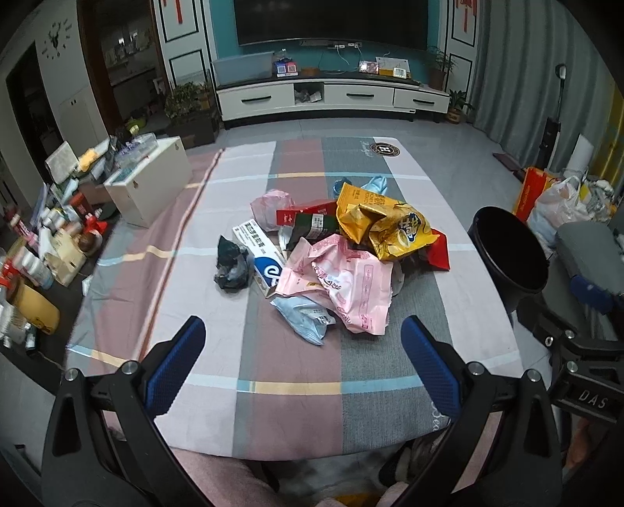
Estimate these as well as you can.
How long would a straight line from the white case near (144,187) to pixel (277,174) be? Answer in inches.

11.5 in

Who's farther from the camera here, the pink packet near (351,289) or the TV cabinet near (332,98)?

the TV cabinet

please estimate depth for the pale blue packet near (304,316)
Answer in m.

0.278 m

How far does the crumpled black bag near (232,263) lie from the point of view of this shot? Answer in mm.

309 mm

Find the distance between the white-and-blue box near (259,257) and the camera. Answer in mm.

341 mm

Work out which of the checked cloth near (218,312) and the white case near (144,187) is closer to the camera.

the checked cloth

